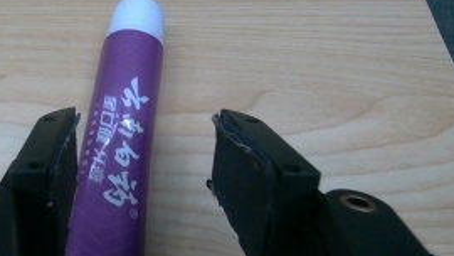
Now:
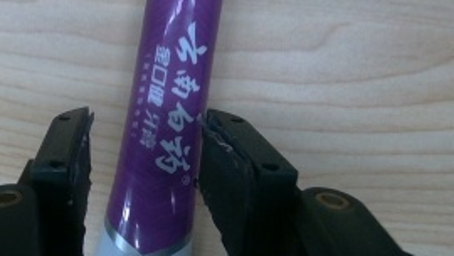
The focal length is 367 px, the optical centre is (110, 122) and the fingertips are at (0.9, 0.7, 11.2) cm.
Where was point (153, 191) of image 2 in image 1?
[100, 224]
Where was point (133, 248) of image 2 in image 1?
out of view
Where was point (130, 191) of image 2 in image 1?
[78, 225]
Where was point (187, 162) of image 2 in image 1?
[134, 196]
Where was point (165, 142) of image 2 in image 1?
[112, 176]
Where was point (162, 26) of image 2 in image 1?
[109, 81]
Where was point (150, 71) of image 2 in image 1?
[99, 116]
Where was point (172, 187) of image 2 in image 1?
[119, 221]
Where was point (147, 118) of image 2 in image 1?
[95, 156]
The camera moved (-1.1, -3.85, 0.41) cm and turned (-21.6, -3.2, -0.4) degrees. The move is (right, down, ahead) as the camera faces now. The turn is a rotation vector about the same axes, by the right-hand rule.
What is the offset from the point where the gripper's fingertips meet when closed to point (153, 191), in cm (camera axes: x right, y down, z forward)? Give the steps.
Same point in image 1: (100, 224)
Lens distortion: small
Corrected for the turn = (100, 224) rotated by (21.6, 3.2, 0.4) degrees = (121, 83)
Shift in y = 83 - 191 = -108 px
Pixels from centre = 83 - 122 = -39 px
Depth = (focal length * move down - pixels from centre * move ahead) / shift = (367 * (-3.85) - (-39) * 0.41) / (-108) = (-1412.95 - (-15.99)) / (-108) = -1396.96 / (-108) = 12.9 cm
Right of the camera = (x - centre x) * depth / focal length = (153 - 110) * 12.9 / 367 = 1.5 cm
Down from the camera = (y - centre y) * depth / focal length = (191 - 122) * 12.9 / 367 = 2.4 cm
Offset = (right, down, depth) - fingertips = (1.5, 2.4, 12.9) - (0.9, 0.7, 11.2) = (0.6, 1.7, 1.7) cm
Would closing now pinch that exact spot? no
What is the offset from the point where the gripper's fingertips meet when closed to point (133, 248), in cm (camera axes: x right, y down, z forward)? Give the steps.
Same point in image 1: out of view, so can't triangulate
Depth ~ 12.8 cm
Right of the camera = (x - centre x) * depth / focal length = (133 - 110) * 12.8 / 367 = 0.8 cm
Down from the camera = (y - centre y) * depth / focal length = (248 - 122) * 12.8 / 367 = 4.4 cm
Offset = (right, down, depth) - fingertips = (0.8, 4.4, 12.8) - (0.9, 0.7, 11.2) = (-0.1, 3.7, 1.6) cm
Would closing now pinch that exact spot? no
